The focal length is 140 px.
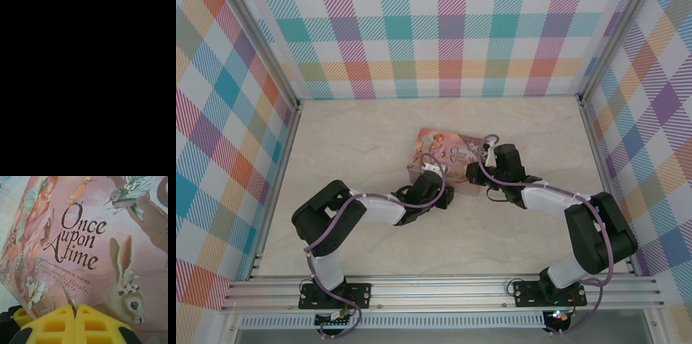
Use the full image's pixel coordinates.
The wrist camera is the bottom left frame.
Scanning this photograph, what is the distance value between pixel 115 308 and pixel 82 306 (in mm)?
20

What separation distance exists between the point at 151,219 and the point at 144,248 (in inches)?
0.69

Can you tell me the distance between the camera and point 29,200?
194mm

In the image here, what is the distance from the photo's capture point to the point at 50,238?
0.453 feet

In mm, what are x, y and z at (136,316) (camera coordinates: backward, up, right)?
(-78, -31, 29)

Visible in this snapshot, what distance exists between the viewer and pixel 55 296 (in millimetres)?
116

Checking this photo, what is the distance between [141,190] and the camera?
3.65 inches

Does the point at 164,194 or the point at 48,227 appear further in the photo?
the point at 48,227

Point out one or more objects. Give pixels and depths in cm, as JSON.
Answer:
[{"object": "thin key", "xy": [68, 295], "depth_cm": 10.7}]

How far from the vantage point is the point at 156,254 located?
0.079 meters

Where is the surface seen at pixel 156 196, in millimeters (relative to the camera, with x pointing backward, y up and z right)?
(-86, 38, 43)

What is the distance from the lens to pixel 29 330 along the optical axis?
6.0 cm

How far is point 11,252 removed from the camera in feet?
0.615

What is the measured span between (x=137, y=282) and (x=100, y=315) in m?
0.028

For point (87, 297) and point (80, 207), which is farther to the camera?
point (80, 207)

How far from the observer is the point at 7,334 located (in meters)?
0.156

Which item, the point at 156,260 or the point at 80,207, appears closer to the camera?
the point at 156,260

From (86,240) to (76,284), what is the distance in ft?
0.117
